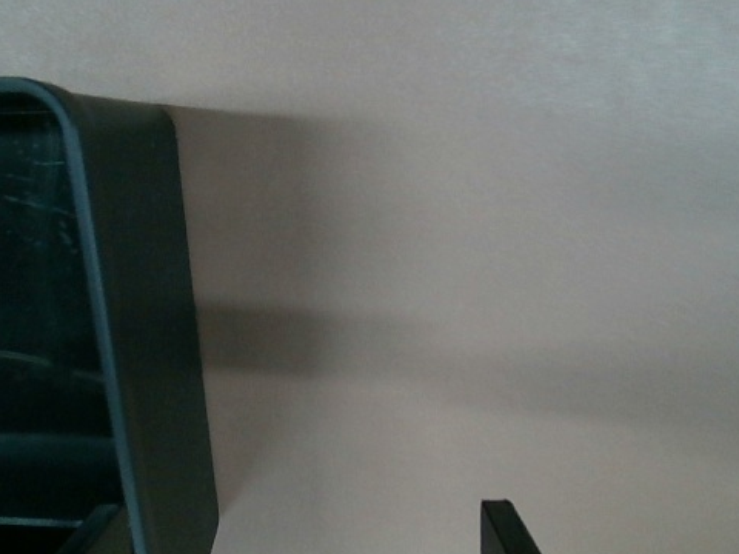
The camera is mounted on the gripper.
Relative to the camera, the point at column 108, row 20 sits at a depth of 9 inches.
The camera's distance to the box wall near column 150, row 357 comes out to 7 inches.
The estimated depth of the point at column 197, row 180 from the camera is 10 inches.
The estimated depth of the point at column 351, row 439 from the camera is 11 inches.
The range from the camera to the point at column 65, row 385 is 11 inches.
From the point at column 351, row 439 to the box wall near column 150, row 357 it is 5 inches.
